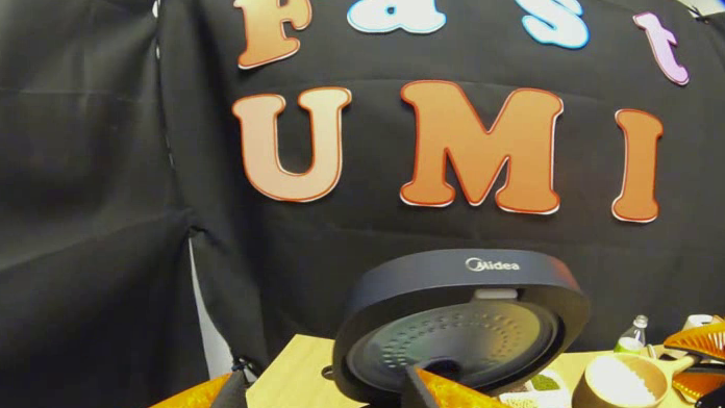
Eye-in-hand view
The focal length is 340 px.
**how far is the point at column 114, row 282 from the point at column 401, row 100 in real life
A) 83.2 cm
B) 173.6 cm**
A

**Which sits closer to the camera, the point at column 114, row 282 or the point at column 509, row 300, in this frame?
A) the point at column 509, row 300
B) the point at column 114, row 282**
A

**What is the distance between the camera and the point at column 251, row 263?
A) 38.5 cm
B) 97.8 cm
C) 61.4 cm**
B

